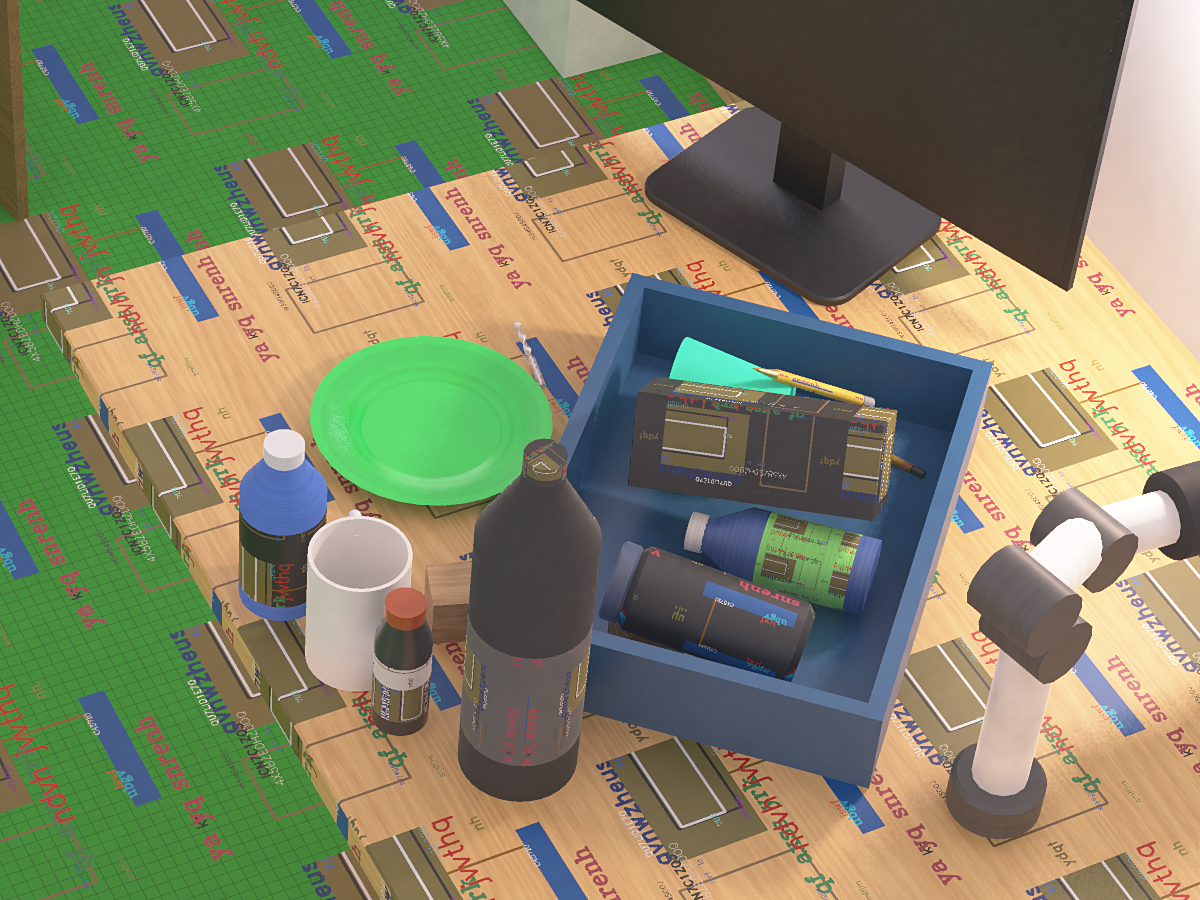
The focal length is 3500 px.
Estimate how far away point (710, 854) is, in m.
2.512
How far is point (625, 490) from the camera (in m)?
2.762
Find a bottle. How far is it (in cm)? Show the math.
Pixel: (279, 527)
Opposite edges: (239, 525), (325, 525)
Apparent size = 325 − 239 = 86 px
Real size ≈ 6.3 cm
Distance = focal length × real size ÷ apparent size = 3500 × 6.3 ÷ 86 = 256.4 cm
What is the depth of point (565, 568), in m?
2.372
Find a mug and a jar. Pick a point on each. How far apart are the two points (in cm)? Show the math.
Mug: at (351, 595), depth ≈ 252.3 cm
Jar: at (706, 612), depth ≈ 255.8 cm
Gap across the image ≈ 25.7 cm
Depth gap = 255.8 − 252.3 = 3.5 cm
Total distance = √(gap across the image² + depth gap²) = √(25.7² + 3.5²) = 25.9 cm
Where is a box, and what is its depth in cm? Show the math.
Pixel: (762, 448)
Opposite edges: (633, 430), (890, 466)
Apparent size = √((890 − 633)² + (466 − 430)²) = 260 px
Real size ≈ 19.8 cm
Distance = focal length × real size ÷ apparent size = 3500 × 19.8 ÷ 260 = 266.5 cm
